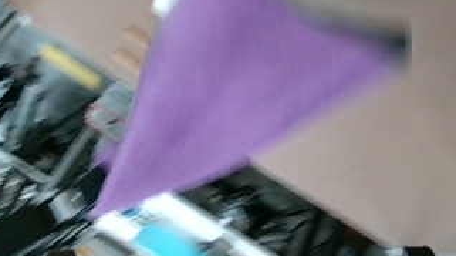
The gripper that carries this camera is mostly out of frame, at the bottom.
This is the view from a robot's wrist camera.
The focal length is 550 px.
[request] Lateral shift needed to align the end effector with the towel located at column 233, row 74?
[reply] left 0.017 m
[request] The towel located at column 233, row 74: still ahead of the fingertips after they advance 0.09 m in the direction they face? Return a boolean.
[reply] true
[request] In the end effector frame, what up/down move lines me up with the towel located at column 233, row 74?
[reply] up 0.023 m
